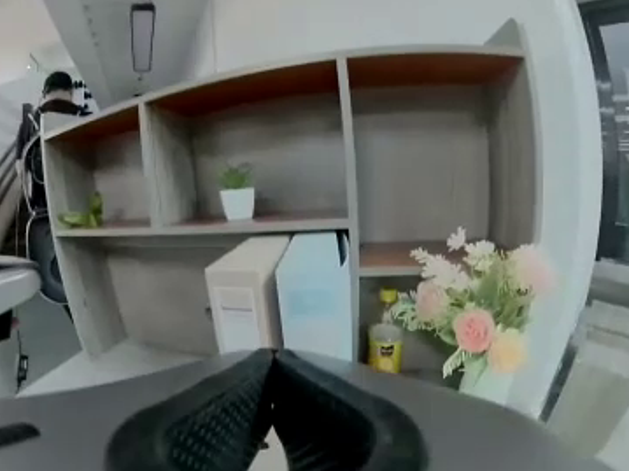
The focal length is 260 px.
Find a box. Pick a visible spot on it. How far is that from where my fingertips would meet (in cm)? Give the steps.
Where the fingertips would meet: pixel (261, 347), depth ≈ 10.7 cm
Box: pixel (316, 284), depth ≈ 22.5 cm
Ahead = object depth − fingertip depth = 22.5 − 10.7 = 11.8 cm
Right of the fingertips ≈ 4.1 cm
Down from the fingertips ≈ 0.0 cm
Straight-line distance = √(ahead² + right² + down²) = √(11.8² + 4.1² + 0.0²) = 12.5 cm
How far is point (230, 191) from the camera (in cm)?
40.1
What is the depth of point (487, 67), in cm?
28.2
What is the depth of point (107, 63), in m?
2.654
